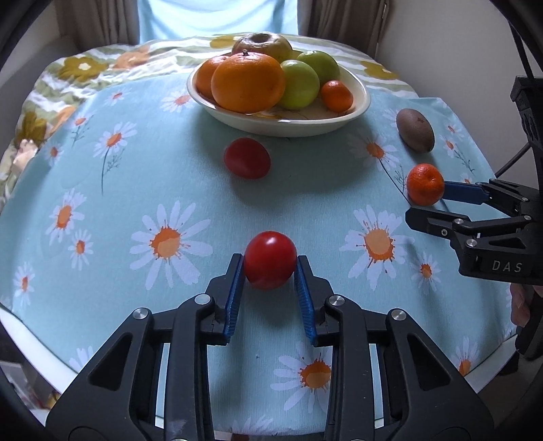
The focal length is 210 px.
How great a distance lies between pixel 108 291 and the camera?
0.351 feet

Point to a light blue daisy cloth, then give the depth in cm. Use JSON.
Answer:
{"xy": [135, 189], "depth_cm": 15.0}

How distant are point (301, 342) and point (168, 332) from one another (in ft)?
0.26

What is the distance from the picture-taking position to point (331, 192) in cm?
16.0

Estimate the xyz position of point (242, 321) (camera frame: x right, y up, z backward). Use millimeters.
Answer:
(-16, -68, -110)

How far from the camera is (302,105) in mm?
180

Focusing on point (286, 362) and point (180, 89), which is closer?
point (286, 362)

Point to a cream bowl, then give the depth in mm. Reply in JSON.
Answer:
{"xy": [359, 98], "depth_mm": 193}

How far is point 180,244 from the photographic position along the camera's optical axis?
131mm

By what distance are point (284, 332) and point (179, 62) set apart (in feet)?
3.12

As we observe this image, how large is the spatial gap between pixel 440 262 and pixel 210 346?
0.621ft

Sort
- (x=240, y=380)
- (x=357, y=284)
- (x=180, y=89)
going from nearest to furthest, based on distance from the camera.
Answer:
(x=240, y=380), (x=357, y=284), (x=180, y=89)

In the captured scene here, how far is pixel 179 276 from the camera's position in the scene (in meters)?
0.12

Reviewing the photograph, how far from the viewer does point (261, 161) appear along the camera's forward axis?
14.7cm

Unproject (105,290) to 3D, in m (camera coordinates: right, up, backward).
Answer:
(-0.120, -0.060, -0.107)

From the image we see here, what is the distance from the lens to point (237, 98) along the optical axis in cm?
13.4

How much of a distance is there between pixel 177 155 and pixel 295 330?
166 millimetres

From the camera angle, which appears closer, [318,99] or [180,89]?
[318,99]

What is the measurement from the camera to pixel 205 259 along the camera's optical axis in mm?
128

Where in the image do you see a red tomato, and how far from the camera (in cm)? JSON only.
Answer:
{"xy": [270, 264], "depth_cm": 10.2}
